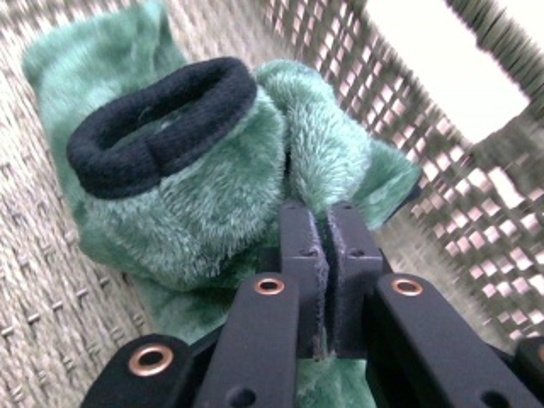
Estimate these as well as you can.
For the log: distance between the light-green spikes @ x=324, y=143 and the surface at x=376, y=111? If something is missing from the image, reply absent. absent
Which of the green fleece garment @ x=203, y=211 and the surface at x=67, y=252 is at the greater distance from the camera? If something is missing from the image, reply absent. Between the surface at x=67, y=252 and the green fleece garment @ x=203, y=211, the one that lies farther from the camera is the surface at x=67, y=252.
